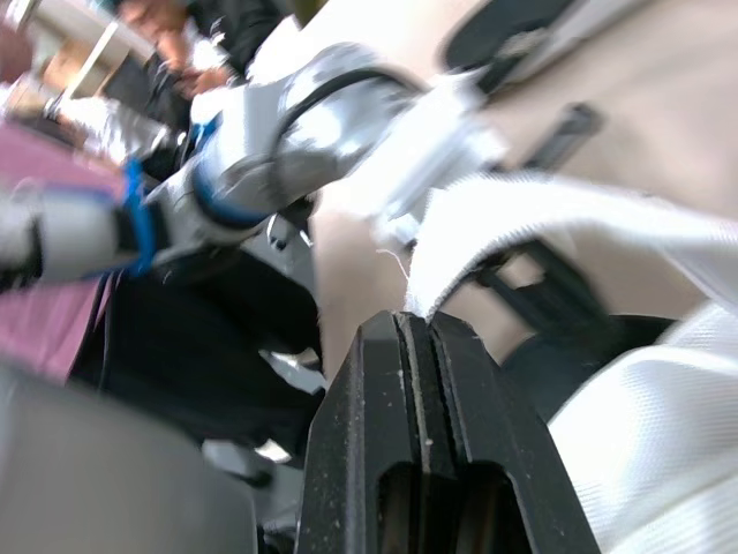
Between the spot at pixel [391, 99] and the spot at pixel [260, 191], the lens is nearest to the spot at pixel [391, 99].
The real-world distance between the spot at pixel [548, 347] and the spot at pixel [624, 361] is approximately 0.040 meters.
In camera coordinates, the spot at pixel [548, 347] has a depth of 0.187 meters.
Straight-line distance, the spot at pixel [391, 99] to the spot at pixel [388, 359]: 0.162 meters.
